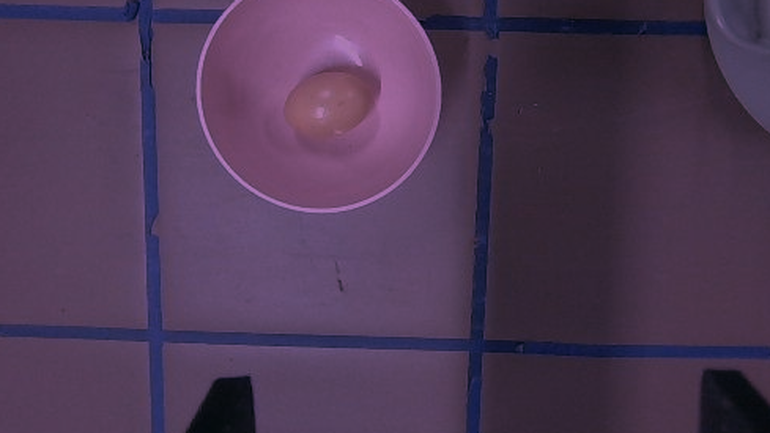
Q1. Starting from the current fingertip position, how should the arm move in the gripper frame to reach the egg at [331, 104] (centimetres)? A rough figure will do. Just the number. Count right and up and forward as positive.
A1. -7, 4, 32

